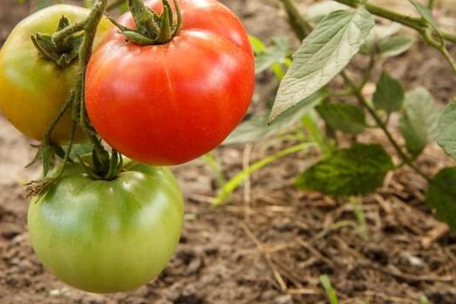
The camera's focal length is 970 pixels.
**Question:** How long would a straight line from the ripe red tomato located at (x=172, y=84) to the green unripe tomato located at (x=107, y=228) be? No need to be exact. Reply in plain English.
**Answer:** The segment joining the ripe red tomato located at (x=172, y=84) and the green unripe tomato located at (x=107, y=228) has a length of 10 cm.

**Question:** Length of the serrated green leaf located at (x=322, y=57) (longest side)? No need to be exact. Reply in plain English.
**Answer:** From one end to the other, the serrated green leaf located at (x=322, y=57) is roughly 7 cm.

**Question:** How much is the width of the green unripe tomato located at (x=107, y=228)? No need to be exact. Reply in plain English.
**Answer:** The breadth of the green unripe tomato located at (x=107, y=228) is about 8 cm.

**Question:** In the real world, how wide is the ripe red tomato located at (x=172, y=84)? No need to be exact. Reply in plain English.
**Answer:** The span of the ripe red tomato located at (x=172, y=84) from edge to edge is 8 cm.

